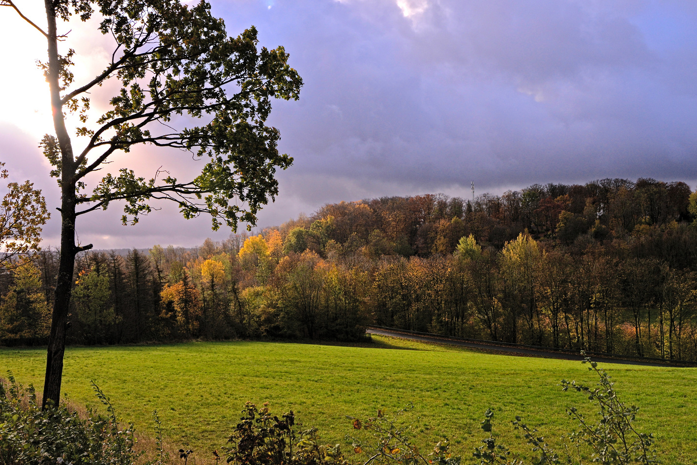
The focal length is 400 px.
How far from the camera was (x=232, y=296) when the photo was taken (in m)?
52.5

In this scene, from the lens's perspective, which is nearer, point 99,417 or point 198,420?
point 99,417

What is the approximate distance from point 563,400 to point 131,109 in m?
20.3

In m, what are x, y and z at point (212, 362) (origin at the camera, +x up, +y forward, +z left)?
(-9.57, 29.45, 10.03)

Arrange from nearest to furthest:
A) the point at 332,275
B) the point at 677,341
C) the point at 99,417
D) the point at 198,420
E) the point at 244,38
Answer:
the point at 99,417 < the point at 244,38 < the point at 198,420 < the point at 677,341 < the point at 332,275

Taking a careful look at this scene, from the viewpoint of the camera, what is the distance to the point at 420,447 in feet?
42.6

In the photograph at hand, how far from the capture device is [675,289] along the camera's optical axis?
43978 mm

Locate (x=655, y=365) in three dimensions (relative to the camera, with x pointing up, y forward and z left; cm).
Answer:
(-1296, 3930, -2995)

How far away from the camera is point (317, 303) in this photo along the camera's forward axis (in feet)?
182

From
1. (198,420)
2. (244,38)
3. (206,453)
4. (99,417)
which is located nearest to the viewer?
(99,417)

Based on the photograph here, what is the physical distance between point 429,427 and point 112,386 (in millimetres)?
17013

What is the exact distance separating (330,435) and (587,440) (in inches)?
423

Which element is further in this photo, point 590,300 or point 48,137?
point 590,300

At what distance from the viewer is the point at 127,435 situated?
6.73m

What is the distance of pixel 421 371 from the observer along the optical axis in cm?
2544

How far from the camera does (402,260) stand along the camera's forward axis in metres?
68.7

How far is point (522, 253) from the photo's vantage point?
6323 centimetres

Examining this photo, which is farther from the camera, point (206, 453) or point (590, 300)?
point (590, 300)

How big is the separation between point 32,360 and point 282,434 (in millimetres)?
35022

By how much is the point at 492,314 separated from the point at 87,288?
4959cm

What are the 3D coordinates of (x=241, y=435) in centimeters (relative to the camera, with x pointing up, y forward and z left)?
(-282, 558, 149)

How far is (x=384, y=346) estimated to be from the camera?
5077 centimetres

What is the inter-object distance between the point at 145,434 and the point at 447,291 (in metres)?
47.9
